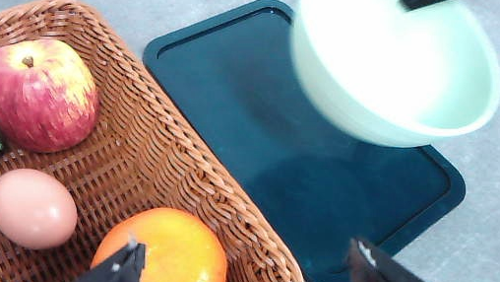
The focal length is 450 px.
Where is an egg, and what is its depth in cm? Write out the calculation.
Pixel: (32, 208)
Edges: (0, 176), (65, 242)
Apparent size = √((65 − 0)² + (242 − 176)²) = 93 px
Actual size ≈ 5.7 cm
Depth = focal length × actual size ÷ apparent size = 450 × 5.7 ÷ 93 = 27.6 cm
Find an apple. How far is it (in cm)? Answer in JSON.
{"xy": [38, 94], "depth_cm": 27.9}
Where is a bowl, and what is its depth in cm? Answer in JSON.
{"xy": [393, 47], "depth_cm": 33.9}
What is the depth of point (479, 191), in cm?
38.0
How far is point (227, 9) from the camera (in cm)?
46.0
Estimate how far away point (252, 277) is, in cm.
26.7
